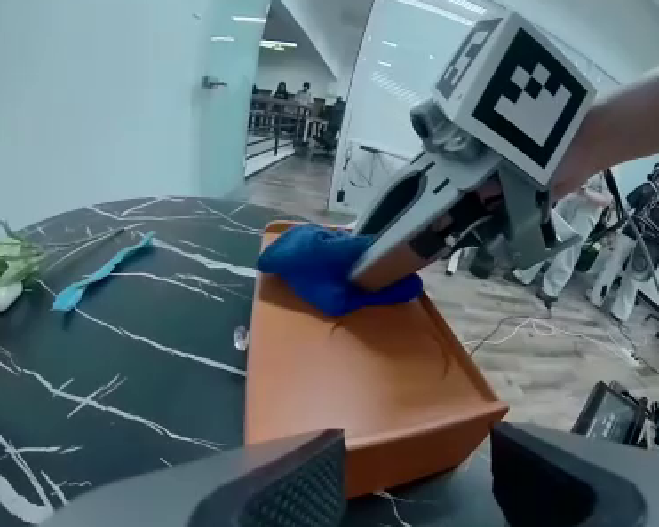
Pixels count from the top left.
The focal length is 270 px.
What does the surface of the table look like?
The table has a black, marble-like surface with white veins.
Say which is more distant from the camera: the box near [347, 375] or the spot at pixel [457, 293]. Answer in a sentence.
Between the box near [347, 375] and the spot at pixel [457, 293], the object deeper in the scene is the spot at pixel [457, 293].
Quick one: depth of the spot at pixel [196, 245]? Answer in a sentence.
From where the picture was taken, the spot at pixel [196, 245] is about 39.9 cm away.
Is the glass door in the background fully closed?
No, the door is standing open, showing another room with people in it.
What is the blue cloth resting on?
The blue cloth is on an orange-brown tray or box.
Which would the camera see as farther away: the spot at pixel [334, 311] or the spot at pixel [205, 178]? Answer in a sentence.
Of the pair the spot at pixel [334, 311] and the spot at pixel [205, 178], the one farther out is the spot at pixel [205, 178].
